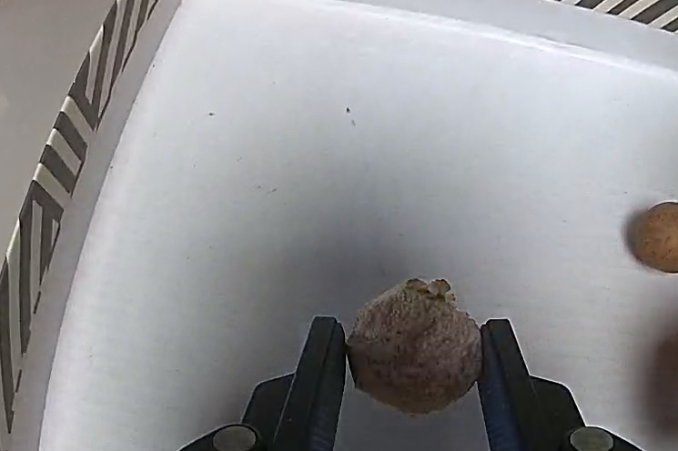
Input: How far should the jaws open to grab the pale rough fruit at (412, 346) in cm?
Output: 2.7 cm
